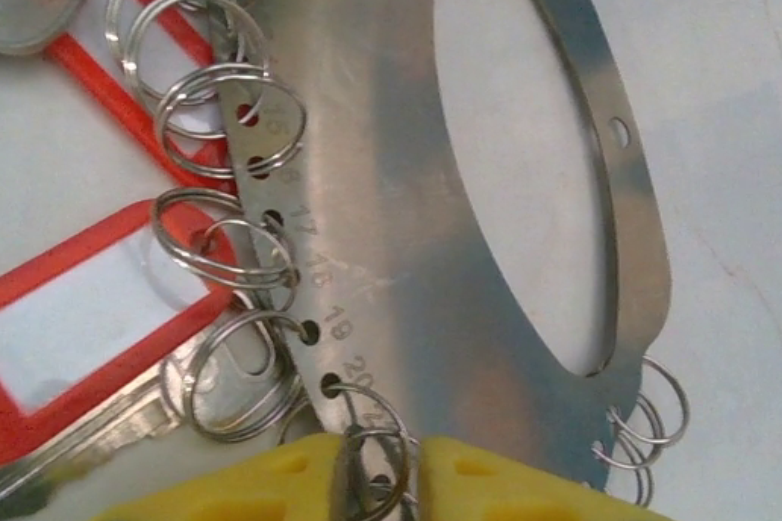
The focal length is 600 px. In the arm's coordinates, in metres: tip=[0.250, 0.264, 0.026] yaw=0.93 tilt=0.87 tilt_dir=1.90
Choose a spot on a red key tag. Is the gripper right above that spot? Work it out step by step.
Red key tag: at (47, 340)
Where the gripper would land: (348, 456)
Gap right in the image ≈ -0.048 m
Gap up in the image ≈ 0.018 m
Image right, in the arm's axes = (cos(yaw), sin(yaw)) = (cos(0.93), sin(0.93)) = (0.598, 0.802)
Image up, in the arm's axes = (-sin(yaw), cos(yaw)) = (-0.802, 0.598)
Move = gap right × image right + gap up × image up = -0.048 × (0.598, 0.802) + 0.018 × (-0.802, 0.598) = (-0.043, -0.028) m
New position = tip + move = (0.250, 0.264) + (-0.043, -0.028) = (0.207, 0.236) m
Length of the move = √((-0.043)² + (-0.028)²) = 0.051 m
Lined up (within 0.02 m)? 0.051 ≥ 0.02, so no
